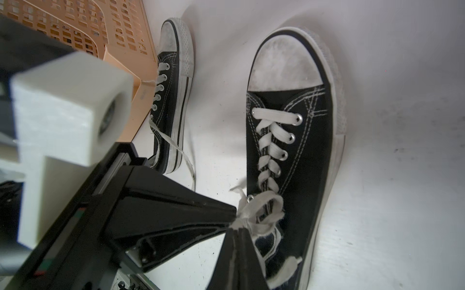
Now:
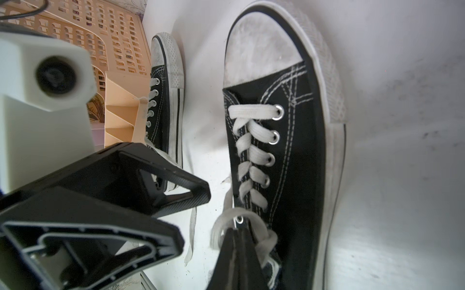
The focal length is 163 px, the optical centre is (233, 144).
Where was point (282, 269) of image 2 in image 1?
[283, 240]
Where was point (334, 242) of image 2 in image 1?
[324, 221]
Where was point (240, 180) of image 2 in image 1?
[260, 170]
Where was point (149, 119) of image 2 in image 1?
[155, 102]
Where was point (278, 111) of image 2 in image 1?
[298, 119]
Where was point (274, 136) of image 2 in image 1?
[290, 138]
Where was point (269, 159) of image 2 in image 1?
[283, 155]
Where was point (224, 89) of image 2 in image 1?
[249, 92]
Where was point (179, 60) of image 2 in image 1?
[191, 49]
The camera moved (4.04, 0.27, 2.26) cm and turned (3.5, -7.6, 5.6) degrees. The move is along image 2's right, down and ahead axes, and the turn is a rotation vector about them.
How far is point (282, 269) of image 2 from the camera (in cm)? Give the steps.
In image 1: (283, 240)
Lens distortion: small, but non-square pixels can throw off triangulation
Depth by eye ~ 11.7 cm
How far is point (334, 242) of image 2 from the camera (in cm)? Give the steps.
In image 1: (324, 221)
Lens distortion: small, but non-square pixels can throw off triangulation
Depth by eye ~ 11.5 cm
